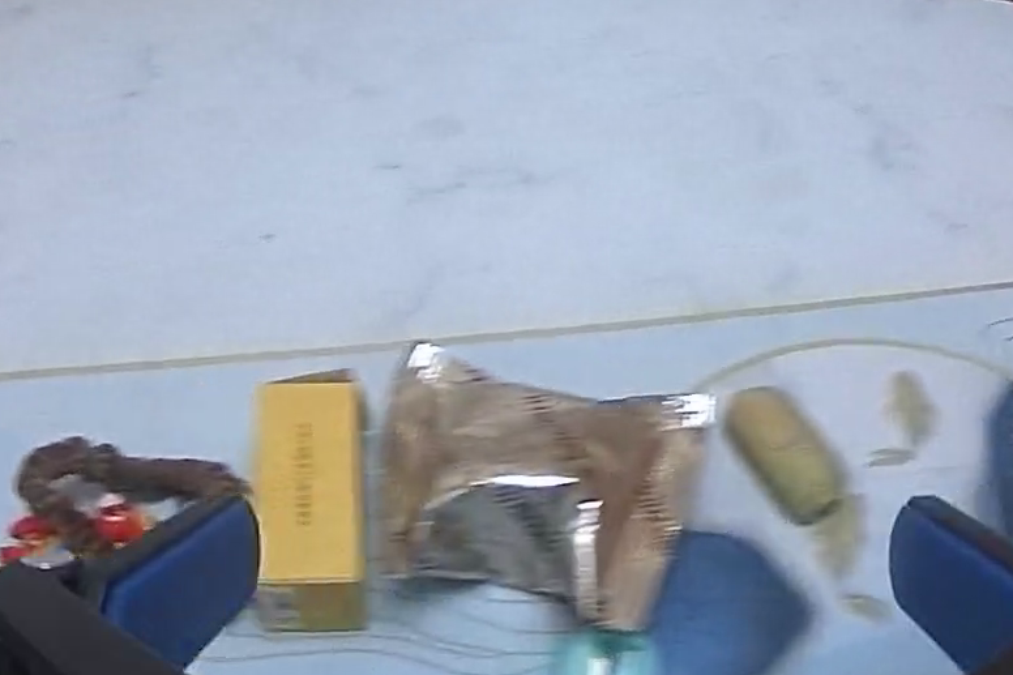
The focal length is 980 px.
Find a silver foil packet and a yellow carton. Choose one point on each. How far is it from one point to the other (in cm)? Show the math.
Silver foil packet: pixel (539, 491), depth ≈ 25.9 cm
Yellow carton: pixel (308, 421), depth ≈ 28.1 cm
Difference across the image ≈ 7.2 cm
Depth difference = 28.1 − 25.9 = 2.2 cm
Distance = √(difference across the image² + depth difference²) = √(7.2² + 2.2²) = 7.5 cm
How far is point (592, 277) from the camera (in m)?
0.389
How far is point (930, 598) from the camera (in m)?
0.124
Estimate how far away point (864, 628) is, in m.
0.289
